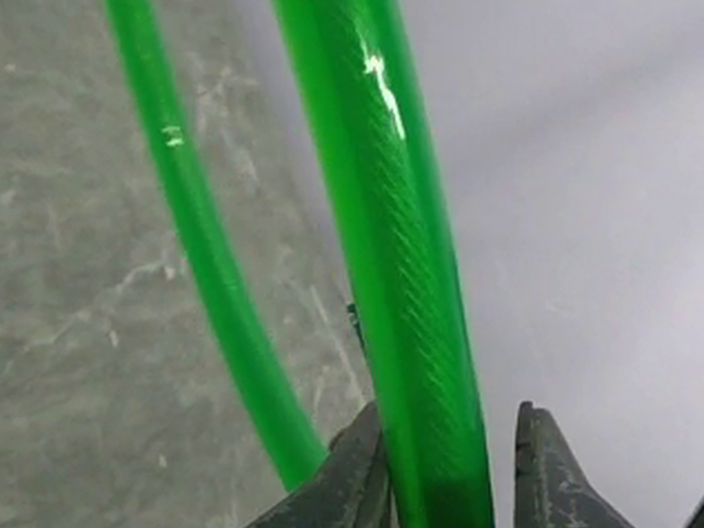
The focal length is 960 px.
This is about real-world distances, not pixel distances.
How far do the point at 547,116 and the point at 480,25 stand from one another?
93 mm

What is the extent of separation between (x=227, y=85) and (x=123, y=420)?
32.7 cm

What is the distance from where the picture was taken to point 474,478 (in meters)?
0.109

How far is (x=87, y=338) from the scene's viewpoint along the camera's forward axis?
49.5cm

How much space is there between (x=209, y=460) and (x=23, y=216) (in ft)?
0.510

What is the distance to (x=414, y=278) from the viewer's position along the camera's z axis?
0.102 m

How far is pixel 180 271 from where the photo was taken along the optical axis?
1.925ft

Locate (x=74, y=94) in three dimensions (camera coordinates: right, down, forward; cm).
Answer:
(-15.2, -9.5, 57.7)

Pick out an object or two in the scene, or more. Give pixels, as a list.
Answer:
- green cable [352, 105]

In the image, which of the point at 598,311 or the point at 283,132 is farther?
the point at 283,132

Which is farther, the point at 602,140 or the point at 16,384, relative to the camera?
the point at 602,140

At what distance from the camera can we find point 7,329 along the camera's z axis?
1.495ft

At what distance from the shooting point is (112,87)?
61.1 centimetres

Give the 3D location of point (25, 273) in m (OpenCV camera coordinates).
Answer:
(-0.150, 0.005, 0.480)

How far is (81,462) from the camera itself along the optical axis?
0.454m

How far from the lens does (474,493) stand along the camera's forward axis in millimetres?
109

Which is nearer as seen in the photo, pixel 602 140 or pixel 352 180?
pixel 352 180

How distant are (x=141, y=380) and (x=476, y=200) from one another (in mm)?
336
